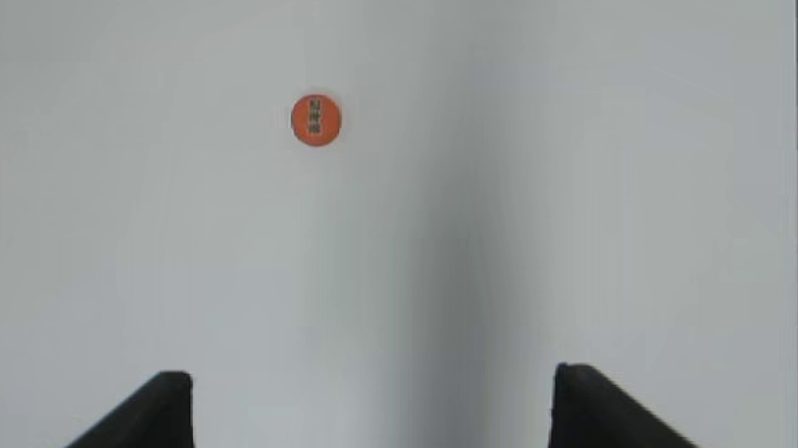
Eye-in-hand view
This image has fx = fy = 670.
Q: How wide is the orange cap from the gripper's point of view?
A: Width-wise, the orange cap comes in at 30 millimeters.
